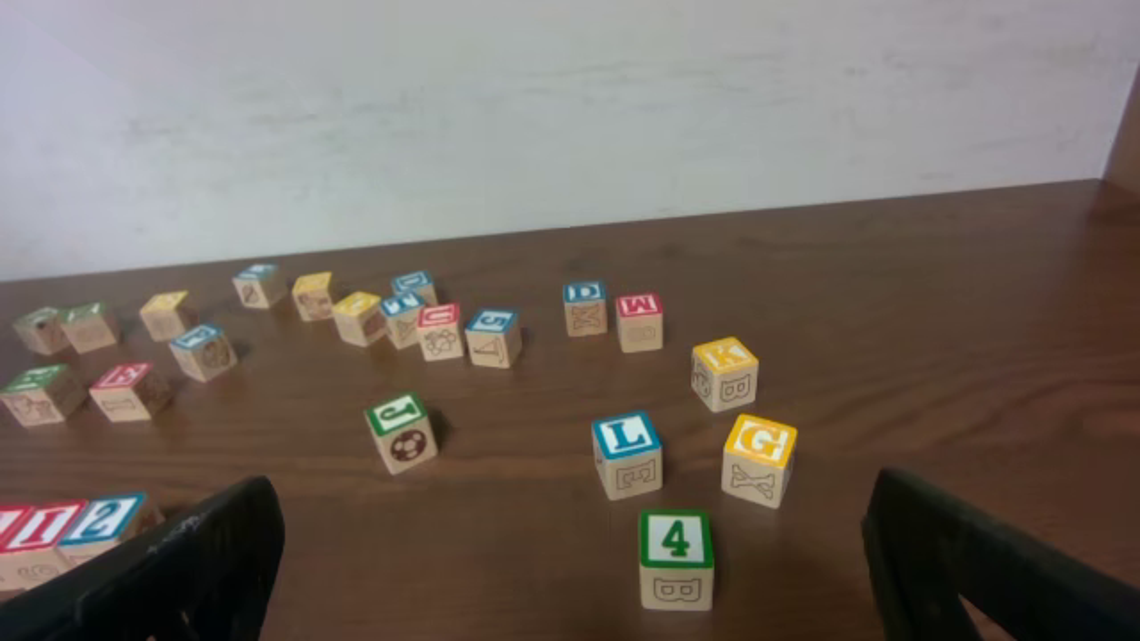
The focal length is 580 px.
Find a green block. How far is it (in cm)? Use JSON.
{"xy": [398, 412], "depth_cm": 33.8}
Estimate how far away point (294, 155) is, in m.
0.582
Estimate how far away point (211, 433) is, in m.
0.385
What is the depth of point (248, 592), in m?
0.080
